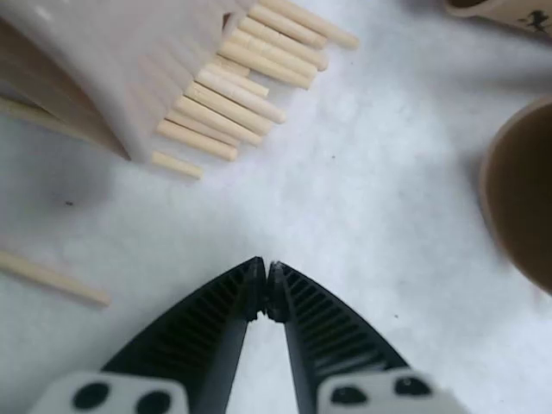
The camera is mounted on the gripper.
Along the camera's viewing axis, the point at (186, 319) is 9.8 cm out.
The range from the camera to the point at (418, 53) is 17.8 cm.
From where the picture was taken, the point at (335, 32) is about 16.5 cm away.
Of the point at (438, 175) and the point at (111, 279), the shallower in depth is the point at (111, 279).
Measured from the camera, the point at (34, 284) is 13.9 cm away.
